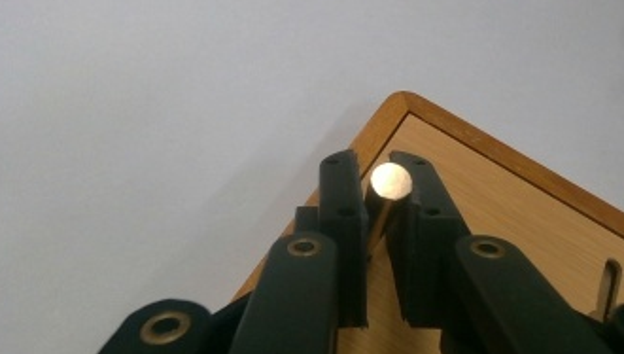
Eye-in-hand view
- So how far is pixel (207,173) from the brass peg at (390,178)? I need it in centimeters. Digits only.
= 7.3
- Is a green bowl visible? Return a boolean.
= false
